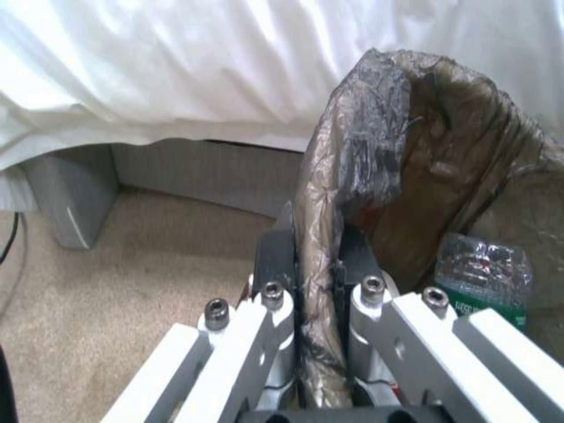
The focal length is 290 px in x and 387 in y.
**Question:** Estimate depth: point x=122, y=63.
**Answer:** roughly 16.9 in

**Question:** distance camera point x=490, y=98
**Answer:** roughly 6.1 in

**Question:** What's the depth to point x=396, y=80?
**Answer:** roughly 5.6 in

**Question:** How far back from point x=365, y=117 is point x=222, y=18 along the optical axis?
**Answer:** roughly 10.1 in

